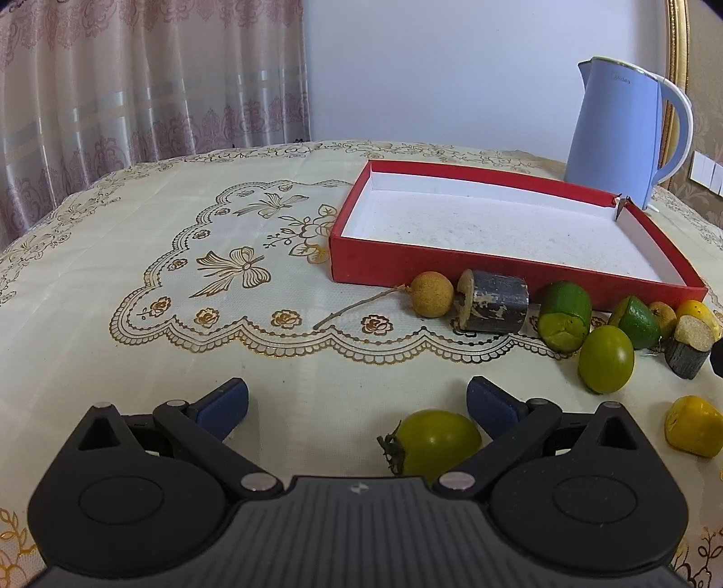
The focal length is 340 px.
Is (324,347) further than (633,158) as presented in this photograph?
No

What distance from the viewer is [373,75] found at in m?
1.020

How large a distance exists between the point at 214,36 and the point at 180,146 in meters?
0.366

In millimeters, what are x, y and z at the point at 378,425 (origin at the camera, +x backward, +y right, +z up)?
(-142, 9, -55)

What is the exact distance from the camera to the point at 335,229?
21.6 centimetres

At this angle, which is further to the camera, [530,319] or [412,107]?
[412,107]

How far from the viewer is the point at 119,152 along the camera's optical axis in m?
0.631

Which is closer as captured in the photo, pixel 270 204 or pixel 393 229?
pixel 393 229

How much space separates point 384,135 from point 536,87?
0.591 meters

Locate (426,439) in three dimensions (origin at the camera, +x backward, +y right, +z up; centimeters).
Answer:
(-10.7, 2.3, -4.7)

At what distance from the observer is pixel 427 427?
110 mm

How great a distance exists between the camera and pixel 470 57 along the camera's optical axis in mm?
875

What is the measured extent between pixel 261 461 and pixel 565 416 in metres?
0.115

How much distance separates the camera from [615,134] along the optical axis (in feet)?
1.095

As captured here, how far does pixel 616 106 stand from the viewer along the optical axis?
0.312 metres

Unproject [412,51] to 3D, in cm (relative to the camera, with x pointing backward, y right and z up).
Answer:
(-92.3, 18.4, 85.3)

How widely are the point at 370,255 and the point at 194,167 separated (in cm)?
43.3

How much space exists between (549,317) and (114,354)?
0.849 feet

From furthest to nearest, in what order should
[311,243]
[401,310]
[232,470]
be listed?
[311,243]
[401,310]
[232,470]

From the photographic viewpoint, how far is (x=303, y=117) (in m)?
1.189

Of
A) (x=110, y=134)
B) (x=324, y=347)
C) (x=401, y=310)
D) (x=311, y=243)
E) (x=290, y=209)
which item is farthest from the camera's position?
(x=110, y=134)

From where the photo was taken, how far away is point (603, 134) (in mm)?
349

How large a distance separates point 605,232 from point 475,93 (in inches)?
36.36
